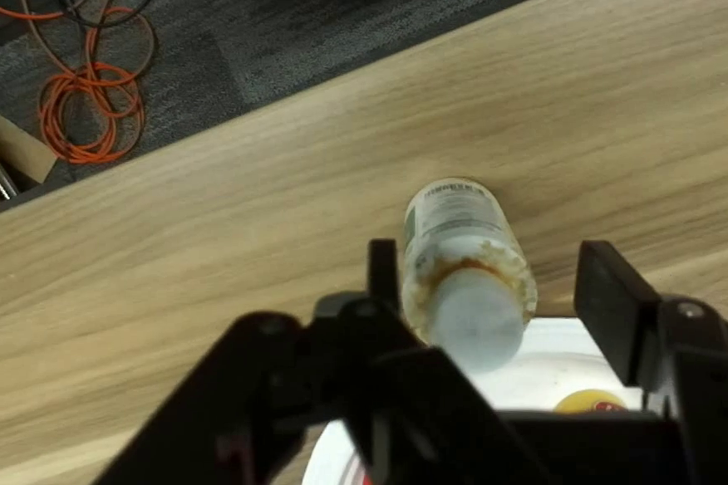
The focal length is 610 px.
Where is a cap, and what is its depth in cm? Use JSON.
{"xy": [474, 311], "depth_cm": 16.7}
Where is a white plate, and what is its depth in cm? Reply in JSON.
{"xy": [559, 366], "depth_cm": 27.2}
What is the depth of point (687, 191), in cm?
25.1
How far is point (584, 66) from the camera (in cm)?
24.0
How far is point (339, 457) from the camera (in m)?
0.274
